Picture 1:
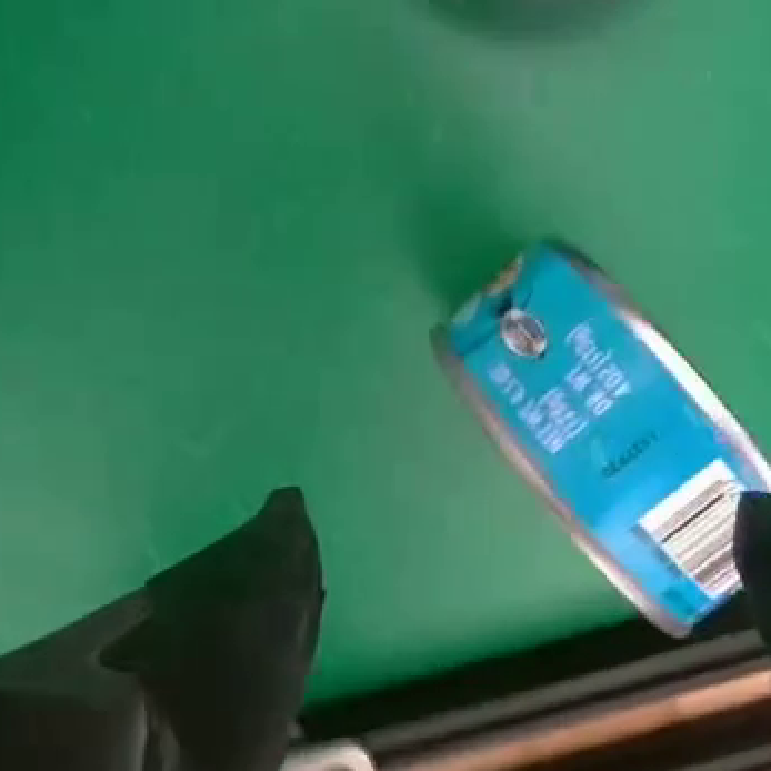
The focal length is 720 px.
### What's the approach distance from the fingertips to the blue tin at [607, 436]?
0.018 m.

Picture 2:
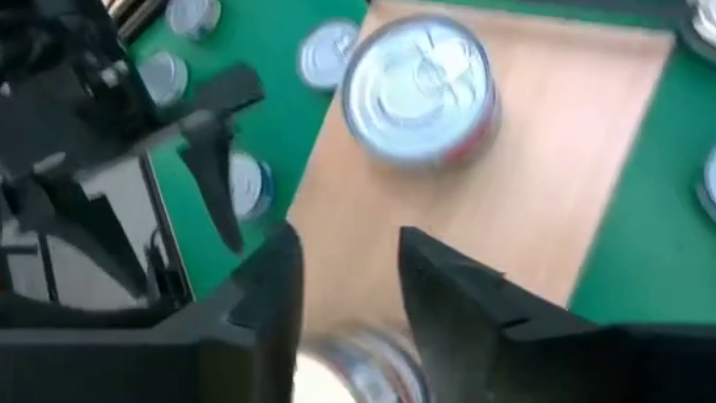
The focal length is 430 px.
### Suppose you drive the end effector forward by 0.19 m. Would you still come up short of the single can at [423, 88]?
Nope.

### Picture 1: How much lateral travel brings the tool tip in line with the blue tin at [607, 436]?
Right: 0.012 m.

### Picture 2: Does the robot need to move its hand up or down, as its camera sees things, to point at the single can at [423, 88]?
Up.

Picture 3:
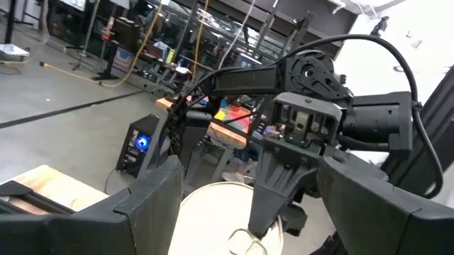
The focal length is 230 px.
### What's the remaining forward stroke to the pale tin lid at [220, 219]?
0.059 m.

